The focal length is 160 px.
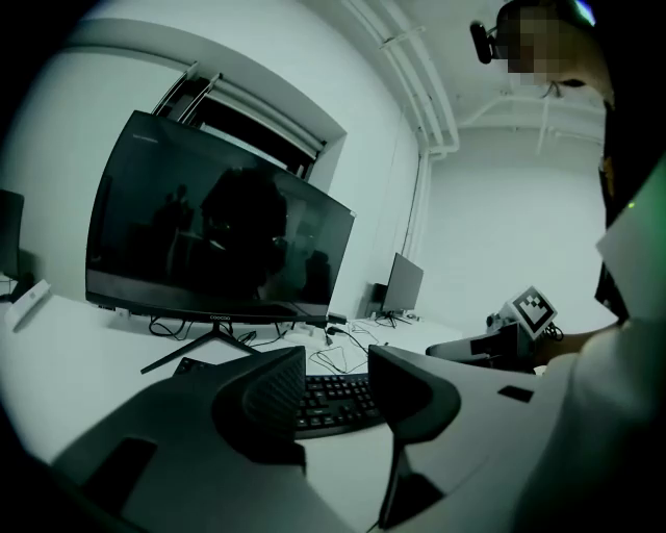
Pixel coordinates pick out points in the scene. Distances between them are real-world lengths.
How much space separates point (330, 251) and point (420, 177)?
1781 millimetres

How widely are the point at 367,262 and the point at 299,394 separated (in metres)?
1.066

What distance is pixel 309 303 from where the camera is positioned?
1.491 feet

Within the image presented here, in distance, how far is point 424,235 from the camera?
1.685 metres

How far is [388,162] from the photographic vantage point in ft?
3.619

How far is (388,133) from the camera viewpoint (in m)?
1.042

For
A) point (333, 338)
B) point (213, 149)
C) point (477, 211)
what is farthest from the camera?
point (477, 211)

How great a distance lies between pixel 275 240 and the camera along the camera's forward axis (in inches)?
13.76

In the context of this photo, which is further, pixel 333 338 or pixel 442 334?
pixel 442 334

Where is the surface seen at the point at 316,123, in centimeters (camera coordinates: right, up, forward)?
(-10.5, 80.8, 69.2)

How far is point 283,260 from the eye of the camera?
374 millimetres

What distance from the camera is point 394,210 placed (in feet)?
4.271

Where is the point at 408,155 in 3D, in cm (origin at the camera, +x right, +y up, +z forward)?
(76.0, 117.9, 135.6)

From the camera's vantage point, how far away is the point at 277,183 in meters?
0.319

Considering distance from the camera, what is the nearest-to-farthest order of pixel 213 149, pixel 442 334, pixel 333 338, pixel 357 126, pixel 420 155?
1. pixel 213 149
2. pixel 333 338
3. pixel 357 126
4. pixel 442 334
5. pixel 420 155

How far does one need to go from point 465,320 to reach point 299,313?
168.8 centimetres

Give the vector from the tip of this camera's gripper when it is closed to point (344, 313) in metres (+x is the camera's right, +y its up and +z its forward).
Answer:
(0.053, -0.250, 0.906)

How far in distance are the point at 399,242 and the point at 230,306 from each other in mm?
1492

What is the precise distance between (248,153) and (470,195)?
2.134 m

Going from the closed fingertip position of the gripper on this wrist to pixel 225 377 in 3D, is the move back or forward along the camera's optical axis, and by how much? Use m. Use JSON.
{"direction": "back", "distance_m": 0.064}

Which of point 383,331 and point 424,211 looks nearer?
point 383,331

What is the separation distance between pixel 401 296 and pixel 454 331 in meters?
0.777

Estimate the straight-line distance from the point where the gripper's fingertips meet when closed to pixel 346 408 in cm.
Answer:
26.4

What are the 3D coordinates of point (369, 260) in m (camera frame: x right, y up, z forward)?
(0.248, 0.053, 1.126)

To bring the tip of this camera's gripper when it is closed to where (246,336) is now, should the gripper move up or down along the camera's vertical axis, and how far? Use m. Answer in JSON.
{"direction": "down", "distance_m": 0.159}

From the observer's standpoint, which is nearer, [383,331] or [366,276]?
[383,331]

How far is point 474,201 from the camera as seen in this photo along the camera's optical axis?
4.426 feet
